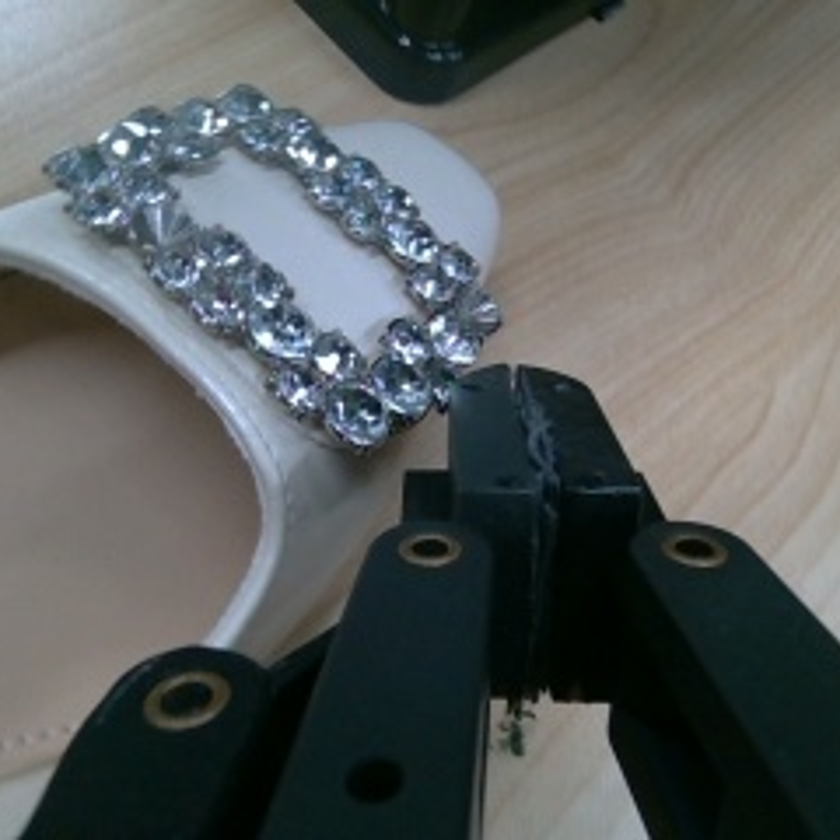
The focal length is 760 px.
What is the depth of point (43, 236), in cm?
9.2
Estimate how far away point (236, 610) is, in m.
0.093
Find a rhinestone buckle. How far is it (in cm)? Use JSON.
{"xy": [362, 393], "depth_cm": 9.6}
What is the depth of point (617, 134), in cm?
18.0
